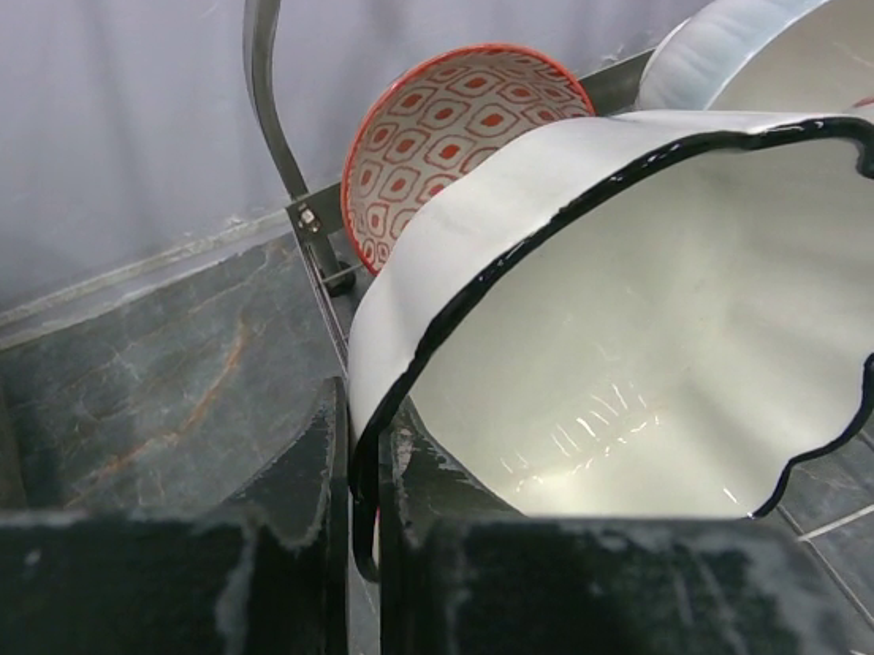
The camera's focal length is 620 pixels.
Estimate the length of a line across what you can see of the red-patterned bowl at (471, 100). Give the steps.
Real size ~ 10.0 cm
Edge pixels: (342, 209), (547, 57)
Size in pixels = sqrt((547 - 342)**2 + (209 - 57)**2) = 255 px
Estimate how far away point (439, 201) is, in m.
0.130
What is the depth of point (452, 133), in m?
0.300
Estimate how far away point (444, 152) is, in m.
0.305
